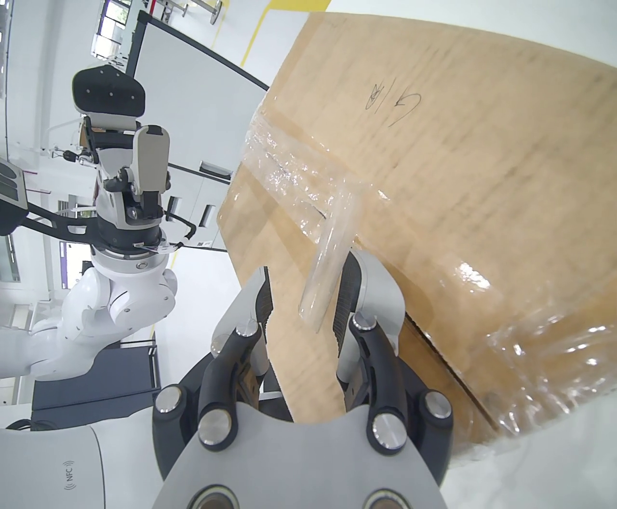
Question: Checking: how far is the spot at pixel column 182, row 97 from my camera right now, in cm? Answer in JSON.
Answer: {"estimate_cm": 63.6}

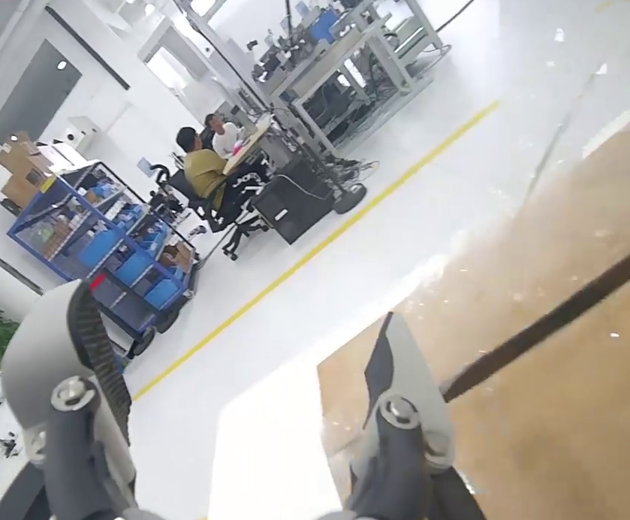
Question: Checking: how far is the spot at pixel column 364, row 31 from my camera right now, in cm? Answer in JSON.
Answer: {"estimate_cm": 315.7}

